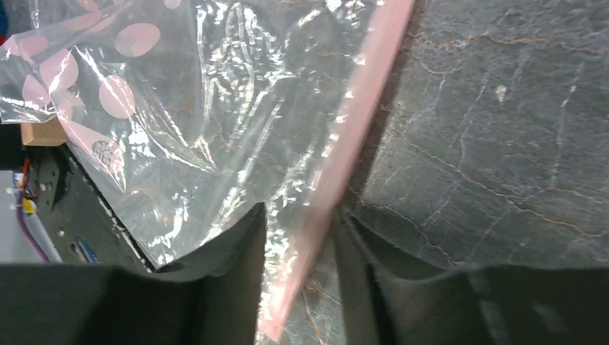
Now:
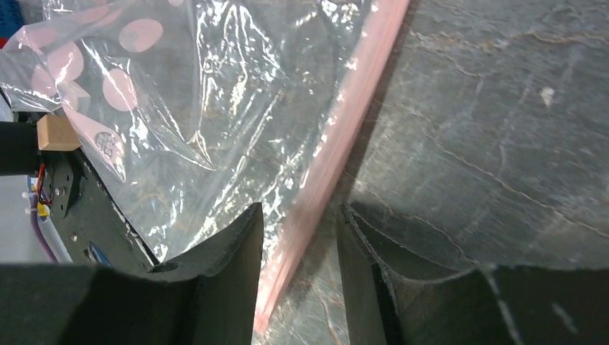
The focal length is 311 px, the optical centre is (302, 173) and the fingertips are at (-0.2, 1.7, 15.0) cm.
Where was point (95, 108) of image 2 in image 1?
[91, 117]
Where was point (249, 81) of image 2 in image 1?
[254, 82]
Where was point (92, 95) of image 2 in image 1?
[87, 104]
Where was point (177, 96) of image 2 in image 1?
[178, 100]
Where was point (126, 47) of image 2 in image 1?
[122, 52]
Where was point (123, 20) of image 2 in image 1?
[117, 25]
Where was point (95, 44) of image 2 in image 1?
[90, 51]
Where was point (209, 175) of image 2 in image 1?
[213, 180]
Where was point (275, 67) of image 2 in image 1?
[280, 66]
